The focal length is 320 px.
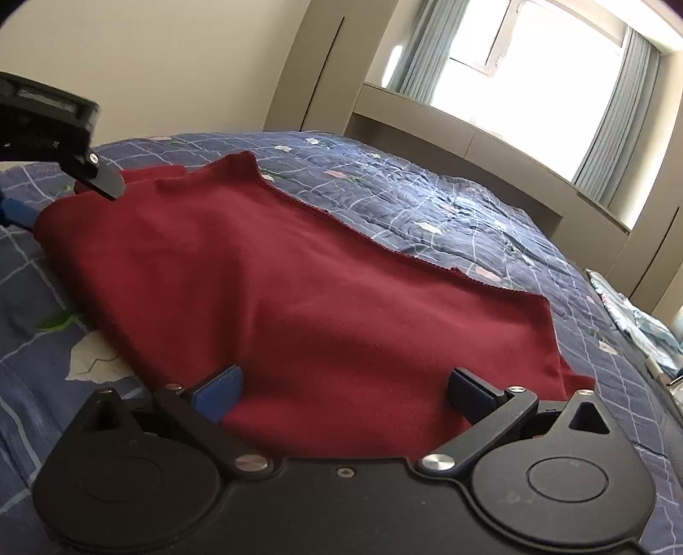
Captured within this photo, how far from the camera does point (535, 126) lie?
173.0cm

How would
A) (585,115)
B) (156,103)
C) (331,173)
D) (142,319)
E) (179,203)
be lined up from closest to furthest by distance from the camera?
(142,319), (179,203), (331,173), (156,103), (585,115)

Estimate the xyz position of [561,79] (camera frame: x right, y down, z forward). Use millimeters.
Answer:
(1569, -1553, 1511)

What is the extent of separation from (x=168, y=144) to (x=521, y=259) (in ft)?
2.312

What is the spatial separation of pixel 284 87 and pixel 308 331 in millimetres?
2071

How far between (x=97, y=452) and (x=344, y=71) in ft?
6.650

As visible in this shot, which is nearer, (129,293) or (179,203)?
(129,293)

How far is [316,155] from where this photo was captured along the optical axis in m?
0.713

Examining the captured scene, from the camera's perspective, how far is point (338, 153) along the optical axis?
2.717 feet

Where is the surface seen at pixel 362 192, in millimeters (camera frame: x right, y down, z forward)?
(30, -182, 562)

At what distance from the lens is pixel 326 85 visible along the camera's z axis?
5.356 feet

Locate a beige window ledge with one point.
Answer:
(469, 137)

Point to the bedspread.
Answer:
(426, 204)

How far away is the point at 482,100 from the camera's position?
179.9 cm

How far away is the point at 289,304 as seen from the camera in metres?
0.193

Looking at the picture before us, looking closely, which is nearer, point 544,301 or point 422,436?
point 422,436

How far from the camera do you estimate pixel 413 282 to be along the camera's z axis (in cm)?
28.5

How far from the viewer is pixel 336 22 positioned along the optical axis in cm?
141.9

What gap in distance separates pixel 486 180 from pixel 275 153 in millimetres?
1506
